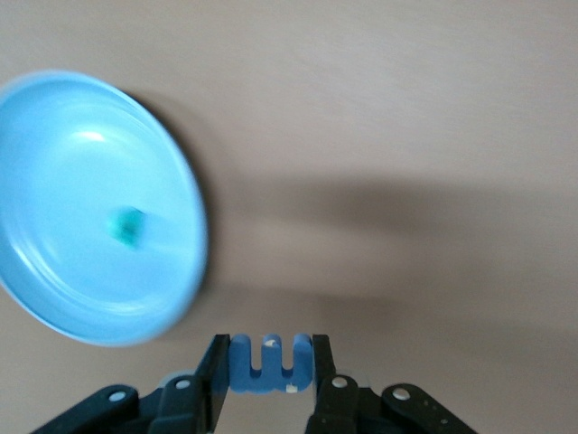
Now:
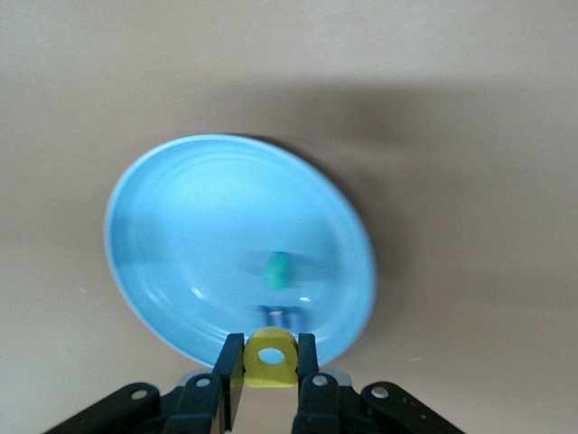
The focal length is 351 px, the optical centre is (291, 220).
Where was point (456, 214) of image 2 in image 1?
[293, 172]
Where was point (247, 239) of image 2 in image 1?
[108, 194]
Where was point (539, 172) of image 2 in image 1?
[361, 128]
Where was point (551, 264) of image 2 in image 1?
[385, 227]
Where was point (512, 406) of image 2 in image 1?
hidden
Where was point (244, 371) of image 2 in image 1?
on the gripper
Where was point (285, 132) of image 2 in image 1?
[142, 87]
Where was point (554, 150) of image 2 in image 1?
[370, 107]
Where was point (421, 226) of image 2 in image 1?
[263, 184]
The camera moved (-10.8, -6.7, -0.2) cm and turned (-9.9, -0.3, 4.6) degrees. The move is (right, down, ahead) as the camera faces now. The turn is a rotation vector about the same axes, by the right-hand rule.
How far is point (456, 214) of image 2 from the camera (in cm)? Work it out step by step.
In image 1: (293, 172)
Lens distortion: small
With the camera's turn undone = (293, 172) rotated by (9.9, 0.3, -4.6) degrees = (288, 108)
Disparity in x = 288 - 456 = -168 px
Pixels from centre = 288 - 291 = -3 px
Depth = (focal length × move right - pixels from centre × move ahead) / disparity = (351 × (-10.8) - (-3) × (-0.2)) / (-168) = (-3790.8 - 0.6) / (-168) = -3791.4 / (-168) = 22.6 cm
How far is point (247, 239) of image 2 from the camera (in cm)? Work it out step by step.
In image 1: (108, 194)
Lens distortion: small
With the camera's turn undone = (108, 194) rotated by (9.9, 0.3, -4.6) degrees = (102, 147)
Disparity in x = 102 - 247 = -145 px
Pixels from centre = 102 - 291 = -189 px
Depth = (focal length × move right - pixels from centre × move ahead) / disparity = (351 × (-10.8) - (-189) × (-0.2)) / (-145) = (-3790.8 - 37.8) / (-145) = -3828.6 / (-145) = 26.4 cm
